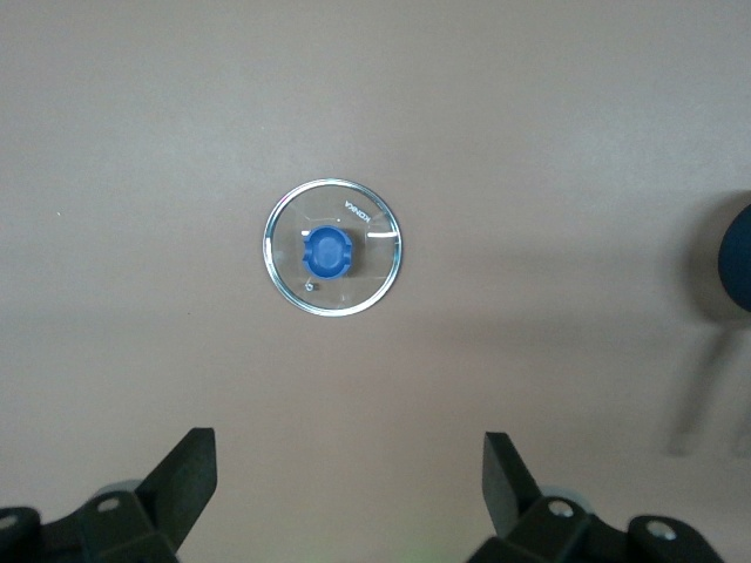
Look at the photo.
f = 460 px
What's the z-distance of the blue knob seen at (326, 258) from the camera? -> ~52.4 cm
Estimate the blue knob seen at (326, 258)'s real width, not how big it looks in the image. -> ~5.4 cm
